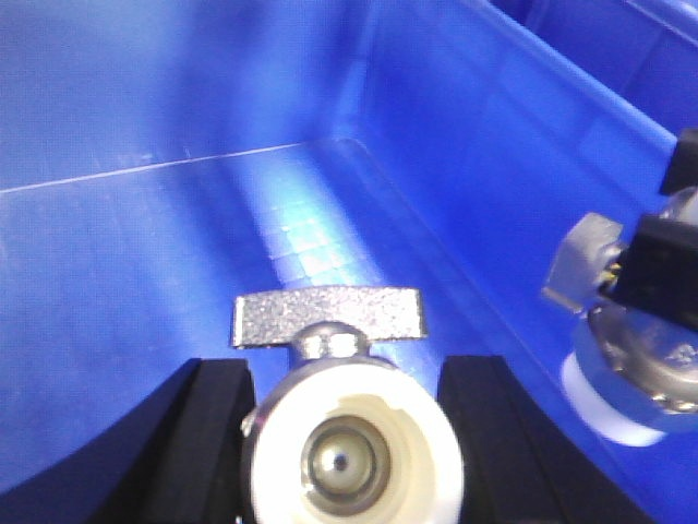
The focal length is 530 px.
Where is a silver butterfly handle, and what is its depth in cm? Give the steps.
Pixel: (327, 317)
Opposite edges: (232, 329), (423, 314)
Span in pixels = √((423 − 232)² + (329 − 314)²) = 192 px
Actual span ≈ 3.9 cm
Depth = focal length × actual span ÷ span in pixels = 530 × 3.9 ÷ 192 = 10.8 cm
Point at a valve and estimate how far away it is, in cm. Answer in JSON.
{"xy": [350, 448], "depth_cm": 8.9}
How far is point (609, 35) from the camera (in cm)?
41.9
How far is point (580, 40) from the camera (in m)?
0.440
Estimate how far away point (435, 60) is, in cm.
35.7
